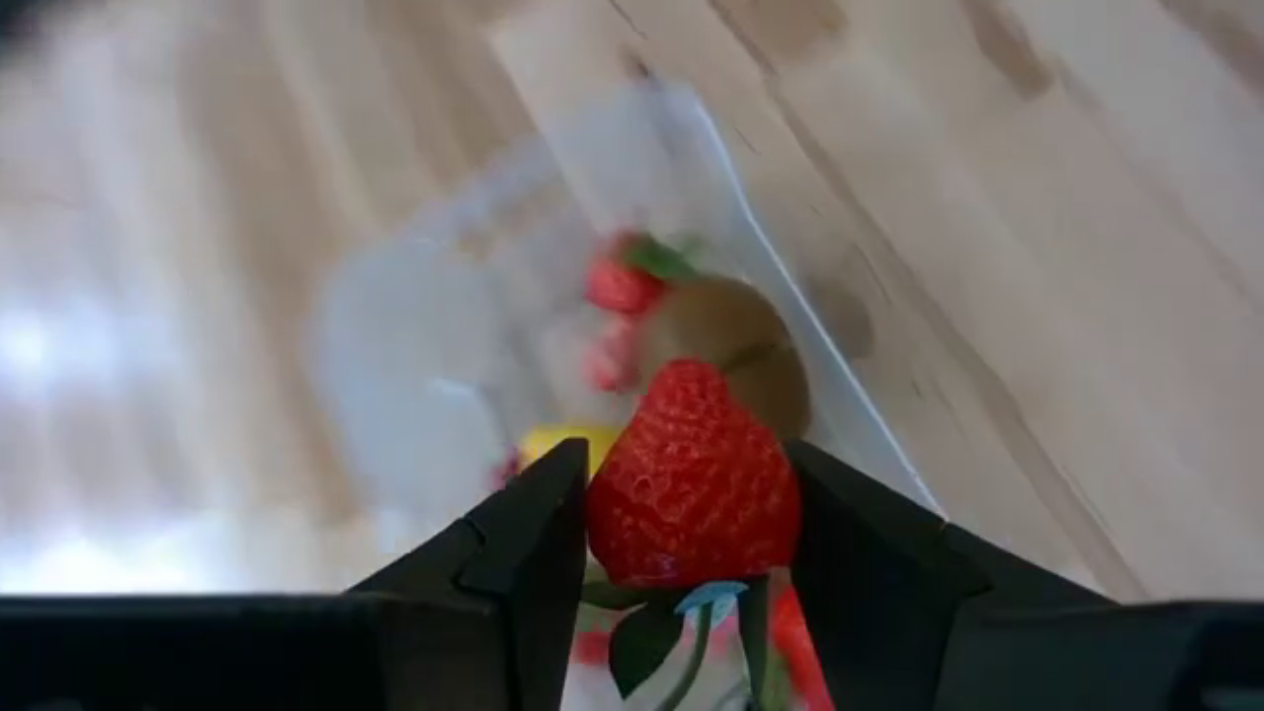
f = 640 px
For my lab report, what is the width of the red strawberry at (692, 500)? About 2.9 centimeters.
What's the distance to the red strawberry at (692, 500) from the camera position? The red strawberry at (692, 500) sits about 8.7 centimeters away.
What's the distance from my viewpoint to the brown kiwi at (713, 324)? Maybe 19.7 centimeters.
